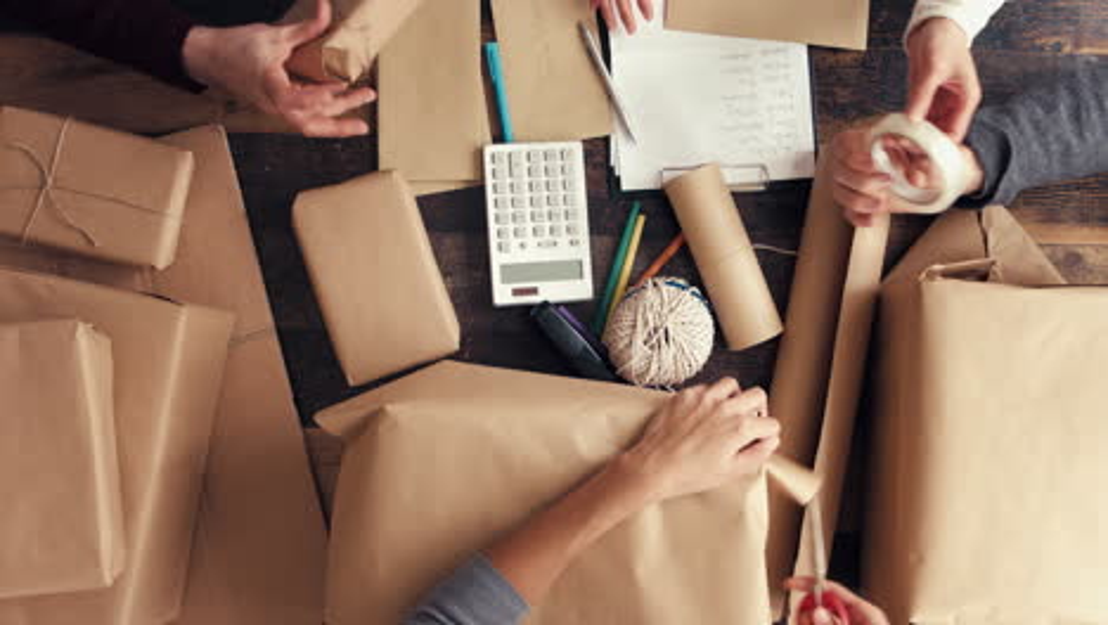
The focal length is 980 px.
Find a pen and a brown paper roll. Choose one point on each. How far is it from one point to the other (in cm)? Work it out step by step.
Pen: at (607, 79), depth ≈ 102.6 cm
Brown paper roll: at (725, 256), depth ≈ 99.5 cm
Difference in the image plane ≈ 22.1 cm
Depth difference = 102.6 − 99.5 = 3.1 cm
Straight-line distance = √(difference in the image plane² + depth difference²) = √(22.1² + 3.1²) = 22.3 cm
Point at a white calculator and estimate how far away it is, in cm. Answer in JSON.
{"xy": [538, 223], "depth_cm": 102.7}
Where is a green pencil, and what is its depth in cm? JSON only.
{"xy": [614, 271], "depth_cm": 103.4}
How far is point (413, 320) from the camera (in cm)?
97.5
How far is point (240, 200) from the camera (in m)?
1.028
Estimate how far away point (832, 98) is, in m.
1.038
